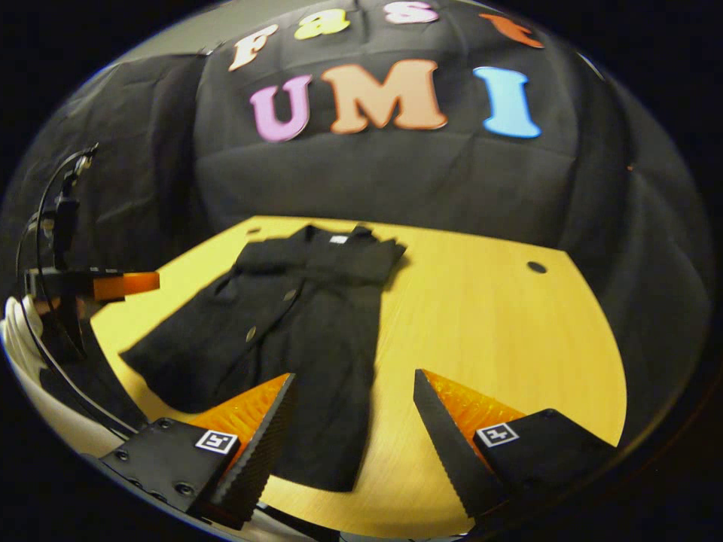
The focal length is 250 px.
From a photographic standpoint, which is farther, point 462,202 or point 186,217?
point 186,217

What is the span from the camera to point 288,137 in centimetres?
76.7

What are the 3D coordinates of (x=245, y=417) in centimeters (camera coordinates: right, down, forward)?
(-5.0, 7.1, 8.0)

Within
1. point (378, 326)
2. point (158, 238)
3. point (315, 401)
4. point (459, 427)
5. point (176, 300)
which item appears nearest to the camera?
point (459, 427)

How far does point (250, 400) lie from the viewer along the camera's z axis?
0.096 metres

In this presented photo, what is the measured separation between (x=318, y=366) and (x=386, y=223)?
672 millimetres

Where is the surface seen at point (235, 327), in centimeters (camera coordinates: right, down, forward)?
(-20.2, 10.0, 35.3)

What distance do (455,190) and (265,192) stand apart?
0.721 m

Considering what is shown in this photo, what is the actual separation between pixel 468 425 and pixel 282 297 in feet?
1.288

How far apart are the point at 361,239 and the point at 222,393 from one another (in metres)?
0.470

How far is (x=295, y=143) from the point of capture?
776 mm

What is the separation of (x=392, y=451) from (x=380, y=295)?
28.3 centimetres

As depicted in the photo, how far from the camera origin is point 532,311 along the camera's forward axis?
15.37 inches

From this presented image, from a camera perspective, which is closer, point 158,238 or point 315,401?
point 315,401

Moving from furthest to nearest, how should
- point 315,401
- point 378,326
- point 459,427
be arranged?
1. point 378,326
2. point 315,401
3. point 459,427

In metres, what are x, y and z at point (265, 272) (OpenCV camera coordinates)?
(-0.205, -0.001, 0.507)

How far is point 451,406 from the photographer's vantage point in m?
0.092

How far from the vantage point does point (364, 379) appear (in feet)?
0.885

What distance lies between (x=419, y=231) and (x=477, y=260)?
22.3 centimetres

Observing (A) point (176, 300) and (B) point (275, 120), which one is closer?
(A) point (176, 300)

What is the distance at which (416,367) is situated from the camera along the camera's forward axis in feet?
0.955

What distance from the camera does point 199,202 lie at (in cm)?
105.7

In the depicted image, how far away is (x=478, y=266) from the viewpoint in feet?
1.762
